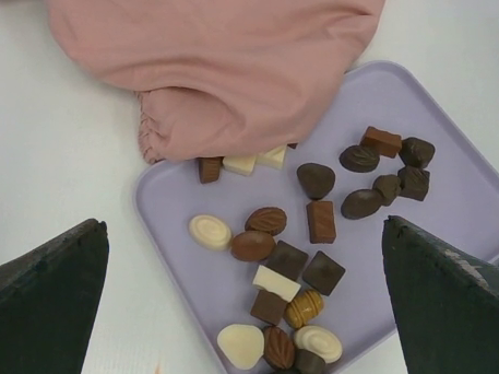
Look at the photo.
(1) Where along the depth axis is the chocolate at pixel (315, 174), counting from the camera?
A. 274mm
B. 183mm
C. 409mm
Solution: C. 409mm
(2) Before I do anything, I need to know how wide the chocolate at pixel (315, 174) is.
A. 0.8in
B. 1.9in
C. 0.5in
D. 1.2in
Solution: D. 1.2in
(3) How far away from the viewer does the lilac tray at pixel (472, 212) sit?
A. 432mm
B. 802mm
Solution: A. 432mm
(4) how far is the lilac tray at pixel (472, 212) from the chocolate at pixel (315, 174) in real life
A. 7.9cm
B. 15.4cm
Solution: B. 15.4cm
